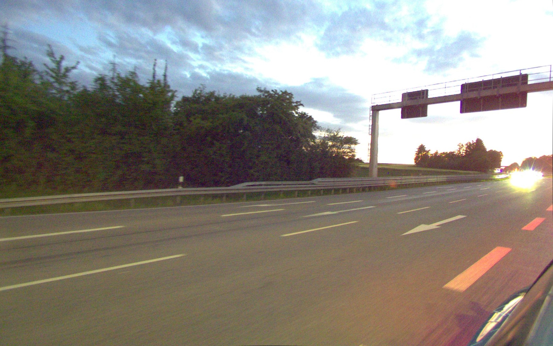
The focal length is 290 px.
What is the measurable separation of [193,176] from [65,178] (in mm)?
6567

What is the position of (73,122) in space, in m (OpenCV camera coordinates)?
(-10.64, -2.41, 15.23)

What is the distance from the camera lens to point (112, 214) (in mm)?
9861

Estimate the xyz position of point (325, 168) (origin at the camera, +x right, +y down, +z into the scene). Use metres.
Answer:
(4.78, -0.07, 25.97)

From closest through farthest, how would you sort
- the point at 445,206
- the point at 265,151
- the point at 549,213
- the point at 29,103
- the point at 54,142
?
the point at 549,213
the point at 445,206
the point at 29,103
the point at 54,142
the point at 265,151

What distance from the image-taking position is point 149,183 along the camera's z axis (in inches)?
659

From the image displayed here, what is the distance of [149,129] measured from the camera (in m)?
16.9

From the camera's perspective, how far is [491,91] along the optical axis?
20388 mm

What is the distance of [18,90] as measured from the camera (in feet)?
46.0

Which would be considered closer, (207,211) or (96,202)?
(207,211)

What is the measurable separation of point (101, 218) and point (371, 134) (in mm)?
23886

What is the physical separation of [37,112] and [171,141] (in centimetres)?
651

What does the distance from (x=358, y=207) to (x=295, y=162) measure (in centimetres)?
1164

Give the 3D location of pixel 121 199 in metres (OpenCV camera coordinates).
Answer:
(-7.62, 1.46, 14.37)

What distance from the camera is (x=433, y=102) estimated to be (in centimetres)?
2347

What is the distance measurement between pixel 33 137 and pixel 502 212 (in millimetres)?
21013

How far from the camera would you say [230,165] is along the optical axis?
2046 cm

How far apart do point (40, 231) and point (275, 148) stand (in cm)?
1642

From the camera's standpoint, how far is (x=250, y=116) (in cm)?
2142

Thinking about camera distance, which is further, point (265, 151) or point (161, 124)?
point (265, 151)

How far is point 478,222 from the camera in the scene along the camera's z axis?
8.64 m

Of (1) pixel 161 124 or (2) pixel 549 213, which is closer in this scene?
(2) pixel 549 213

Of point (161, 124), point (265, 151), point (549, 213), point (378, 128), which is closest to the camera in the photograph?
point (549, 213)
